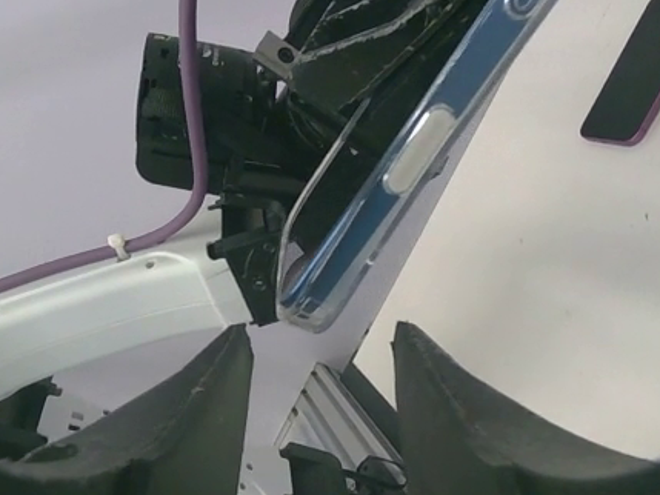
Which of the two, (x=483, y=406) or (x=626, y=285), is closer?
(x=483, y=406)

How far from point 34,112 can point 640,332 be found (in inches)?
24.28

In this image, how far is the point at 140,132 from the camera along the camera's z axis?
11.07 inches

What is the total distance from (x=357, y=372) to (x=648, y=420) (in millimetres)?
389

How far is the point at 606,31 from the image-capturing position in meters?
0.601

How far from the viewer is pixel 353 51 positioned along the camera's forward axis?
0.174 meters

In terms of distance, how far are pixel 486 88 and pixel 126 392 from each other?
29.08 inches

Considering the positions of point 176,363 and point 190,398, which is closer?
point 190,398

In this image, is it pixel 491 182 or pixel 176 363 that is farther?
pixel 176 363

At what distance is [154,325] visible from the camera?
34.0cm

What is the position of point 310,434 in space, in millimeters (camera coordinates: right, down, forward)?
(-26, 240, 761)

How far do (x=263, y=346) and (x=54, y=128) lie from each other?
376 mm

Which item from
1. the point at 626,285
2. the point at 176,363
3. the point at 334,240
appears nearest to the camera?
the point at 334,240

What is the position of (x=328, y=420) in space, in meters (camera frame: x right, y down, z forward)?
(-0.002, 0.214, 0.735)

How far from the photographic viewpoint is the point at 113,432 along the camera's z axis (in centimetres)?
8.2

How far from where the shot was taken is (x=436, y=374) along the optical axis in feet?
0.349

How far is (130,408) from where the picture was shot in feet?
0.304

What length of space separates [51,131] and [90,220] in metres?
0.106

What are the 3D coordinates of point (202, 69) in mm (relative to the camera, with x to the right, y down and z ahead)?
(-57, -79, 270)

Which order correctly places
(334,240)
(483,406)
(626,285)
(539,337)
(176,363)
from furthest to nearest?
(176,363), (539,337), (626,285), (334,240), (483,406)

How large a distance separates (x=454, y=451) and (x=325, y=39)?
0.158 meters

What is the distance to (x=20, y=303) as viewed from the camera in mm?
327

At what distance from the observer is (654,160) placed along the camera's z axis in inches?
19.08
